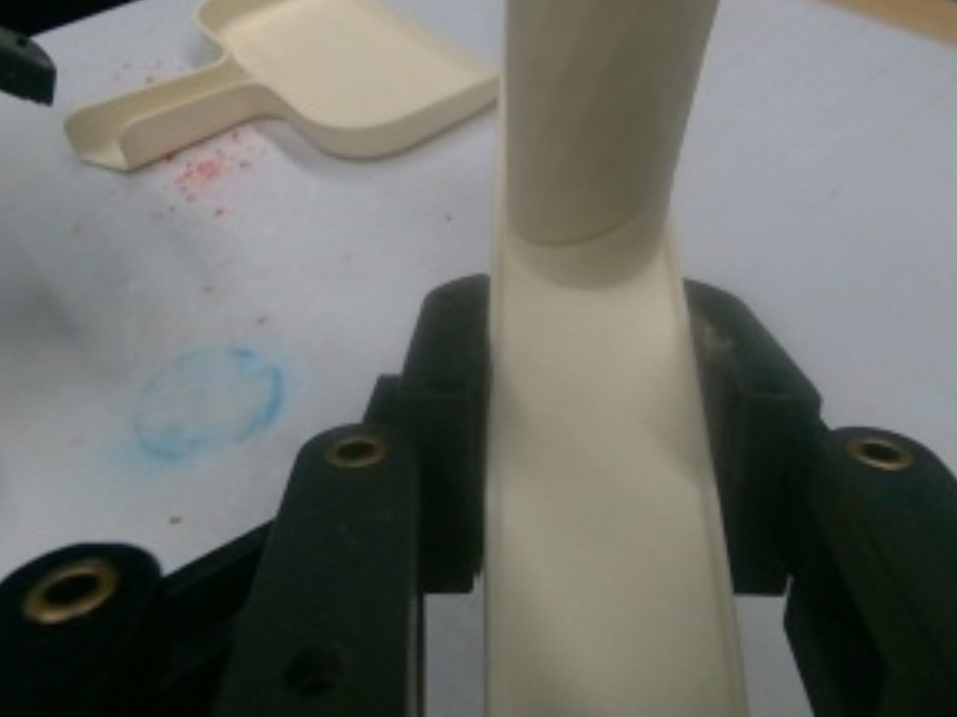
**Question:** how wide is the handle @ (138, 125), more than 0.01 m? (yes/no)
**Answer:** Yes

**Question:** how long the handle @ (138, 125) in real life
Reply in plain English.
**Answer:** I'd say 0.09 m.

